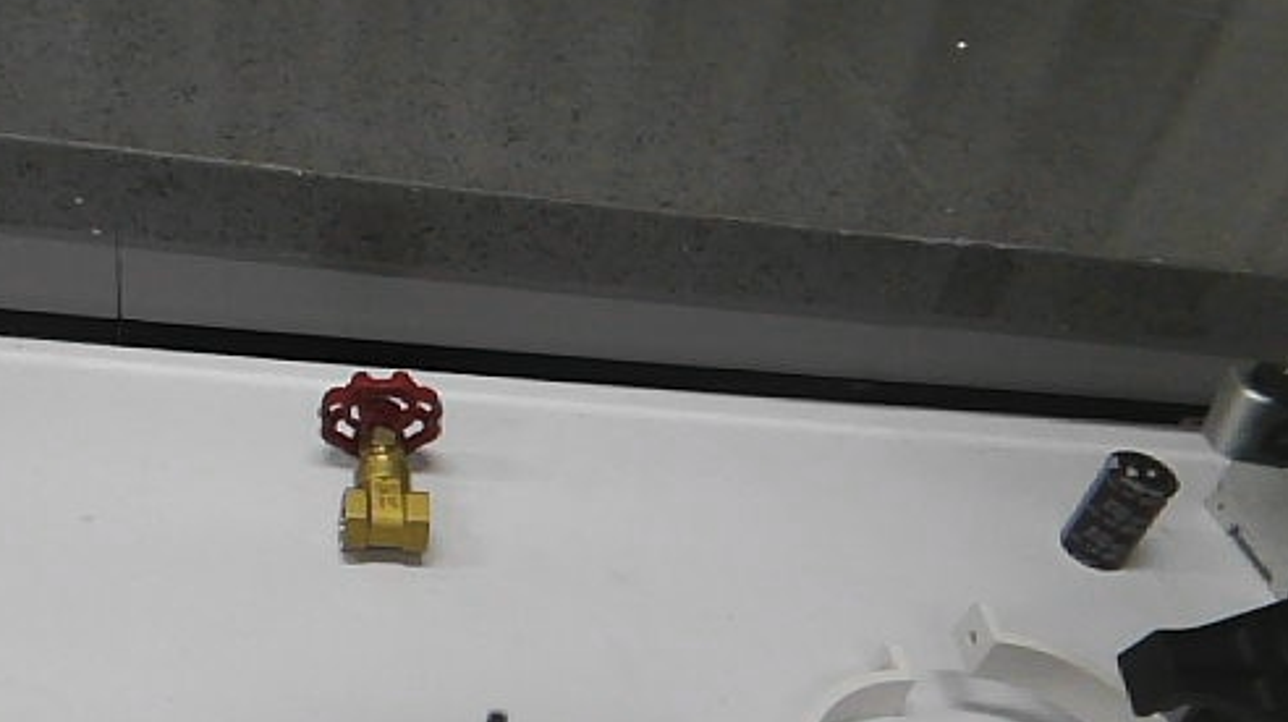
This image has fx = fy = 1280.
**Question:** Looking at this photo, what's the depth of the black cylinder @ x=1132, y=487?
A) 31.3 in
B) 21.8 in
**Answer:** B

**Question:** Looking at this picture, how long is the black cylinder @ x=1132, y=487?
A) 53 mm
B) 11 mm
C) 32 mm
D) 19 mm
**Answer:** A

